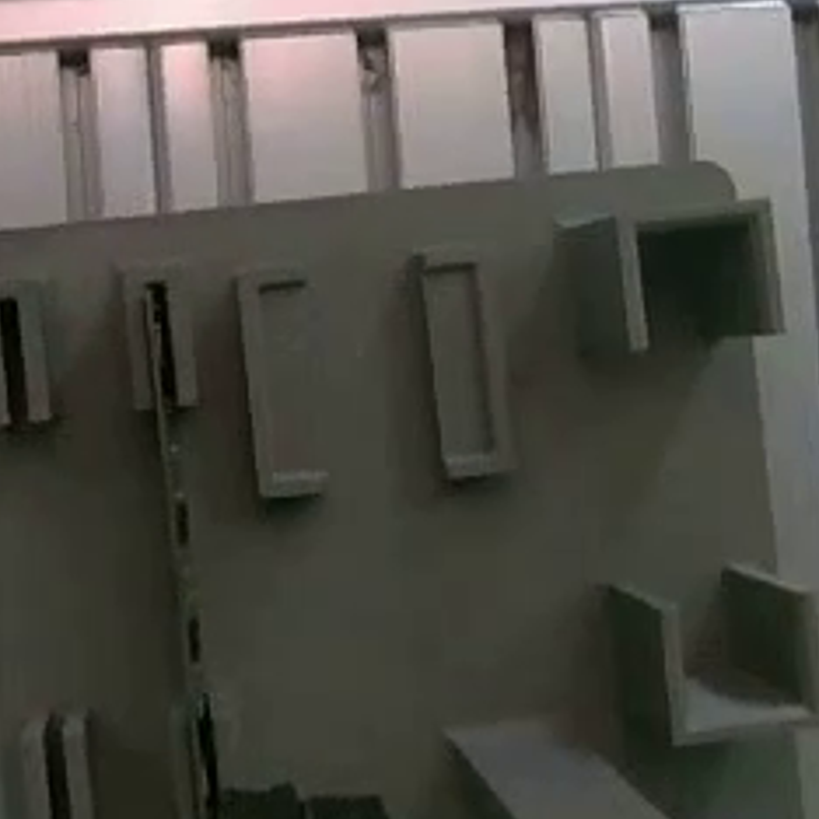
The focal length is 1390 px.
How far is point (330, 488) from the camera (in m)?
0.36
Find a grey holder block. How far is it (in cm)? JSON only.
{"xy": [743, 684], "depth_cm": 34.5}
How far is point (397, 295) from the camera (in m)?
0.36
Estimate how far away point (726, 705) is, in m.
0.34
